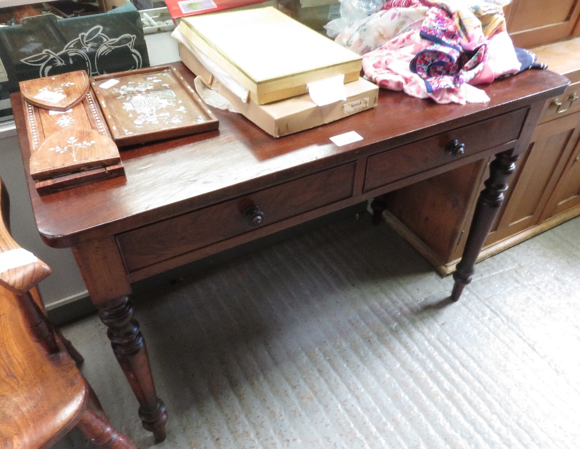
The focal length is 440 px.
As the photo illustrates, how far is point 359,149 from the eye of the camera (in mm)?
813

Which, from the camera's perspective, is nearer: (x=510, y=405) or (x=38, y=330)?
(x=38, y=330)

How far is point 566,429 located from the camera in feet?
3.87

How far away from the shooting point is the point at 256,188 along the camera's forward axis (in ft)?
2.51

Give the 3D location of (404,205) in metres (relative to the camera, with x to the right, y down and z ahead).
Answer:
(0.45, -0.07, 1.72)

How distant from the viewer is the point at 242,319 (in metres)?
1.46

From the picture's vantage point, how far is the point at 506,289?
61.4 inches

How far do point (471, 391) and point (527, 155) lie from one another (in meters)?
0.75

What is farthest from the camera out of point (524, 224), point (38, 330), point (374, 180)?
point (524, 224)

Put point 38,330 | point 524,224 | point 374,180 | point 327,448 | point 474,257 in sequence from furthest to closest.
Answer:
point 524,224, point 474,257, point 327,448, point 374,180, point 38,330

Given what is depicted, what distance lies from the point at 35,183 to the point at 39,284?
715 mm

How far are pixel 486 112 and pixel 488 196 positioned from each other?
344 mm

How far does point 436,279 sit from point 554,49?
84 centimetres

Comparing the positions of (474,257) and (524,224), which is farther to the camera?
(524,224)

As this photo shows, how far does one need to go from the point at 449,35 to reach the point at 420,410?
964 millimetres

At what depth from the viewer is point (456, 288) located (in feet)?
4.84

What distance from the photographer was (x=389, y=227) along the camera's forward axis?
1827mm

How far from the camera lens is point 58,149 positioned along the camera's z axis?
730 mm

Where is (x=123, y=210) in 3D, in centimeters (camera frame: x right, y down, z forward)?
(-25, -2, 67)

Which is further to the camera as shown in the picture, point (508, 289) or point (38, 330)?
point (508, 289)

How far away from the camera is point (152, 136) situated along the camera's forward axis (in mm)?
811

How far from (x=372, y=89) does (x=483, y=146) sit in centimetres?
33

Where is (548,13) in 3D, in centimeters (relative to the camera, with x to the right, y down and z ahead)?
(79, -64, 134)
